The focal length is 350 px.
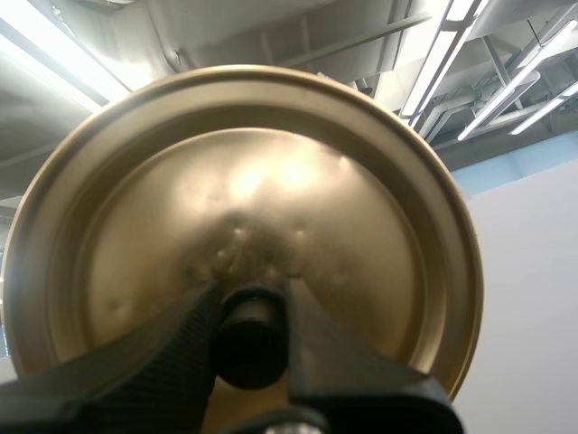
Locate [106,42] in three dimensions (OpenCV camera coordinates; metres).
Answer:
(-0.933, -0.853, 1.714)

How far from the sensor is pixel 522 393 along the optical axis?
420mm

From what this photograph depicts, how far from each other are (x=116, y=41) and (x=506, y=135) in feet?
13.23

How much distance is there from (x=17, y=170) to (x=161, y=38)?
1.63 m

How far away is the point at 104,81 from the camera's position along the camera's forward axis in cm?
143.8

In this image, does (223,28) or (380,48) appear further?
(380,48)

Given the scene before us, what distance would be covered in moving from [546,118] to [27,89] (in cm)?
477.9

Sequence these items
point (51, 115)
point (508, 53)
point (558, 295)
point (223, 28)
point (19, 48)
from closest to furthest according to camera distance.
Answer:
point (558, 295), point (19, 48), point (223, 28), point (51, 115), point (508, 53)

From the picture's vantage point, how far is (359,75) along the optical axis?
2.40 meters

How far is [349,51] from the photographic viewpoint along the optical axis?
2137 mm

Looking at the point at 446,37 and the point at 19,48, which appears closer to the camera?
the point at 19,48

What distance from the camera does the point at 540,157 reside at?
3928 mm

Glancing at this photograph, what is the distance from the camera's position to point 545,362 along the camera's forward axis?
1.379 feet

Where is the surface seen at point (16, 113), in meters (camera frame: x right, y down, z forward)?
(-1.619, -0.595, 2.020)

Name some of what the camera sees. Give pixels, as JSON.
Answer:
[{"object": "lid", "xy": [245, 208]}]

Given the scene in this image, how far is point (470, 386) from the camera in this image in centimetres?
42.6

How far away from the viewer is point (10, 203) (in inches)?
116.88

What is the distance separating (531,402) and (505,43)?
129.92 inches
